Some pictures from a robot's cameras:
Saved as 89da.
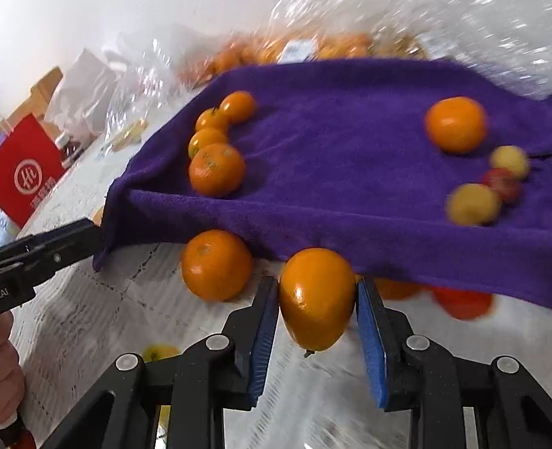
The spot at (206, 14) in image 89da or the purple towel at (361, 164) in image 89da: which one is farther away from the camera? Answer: spot at (206, 14) in image 89da
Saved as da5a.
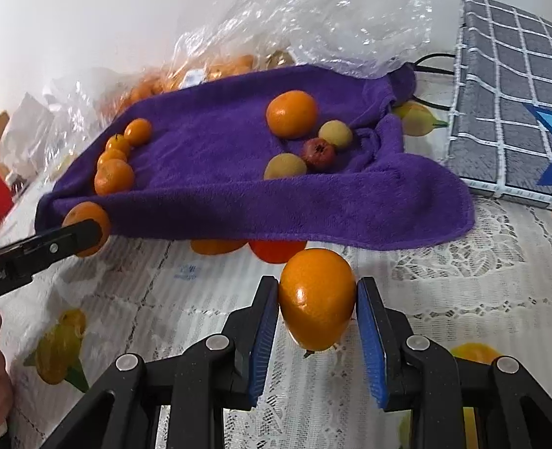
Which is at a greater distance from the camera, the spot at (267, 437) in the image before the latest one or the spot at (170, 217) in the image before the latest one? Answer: spot at (170, 217) in the image before the latest one
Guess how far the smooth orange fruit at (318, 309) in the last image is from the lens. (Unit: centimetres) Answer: 10.6
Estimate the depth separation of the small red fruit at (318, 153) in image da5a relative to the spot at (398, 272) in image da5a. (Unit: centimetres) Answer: 5.3
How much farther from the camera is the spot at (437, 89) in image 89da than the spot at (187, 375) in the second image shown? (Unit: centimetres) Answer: 16.2
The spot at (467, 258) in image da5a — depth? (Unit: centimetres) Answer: 13.5
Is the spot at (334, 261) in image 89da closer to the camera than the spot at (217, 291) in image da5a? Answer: yes
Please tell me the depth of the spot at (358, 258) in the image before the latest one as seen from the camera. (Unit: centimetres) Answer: 14.5
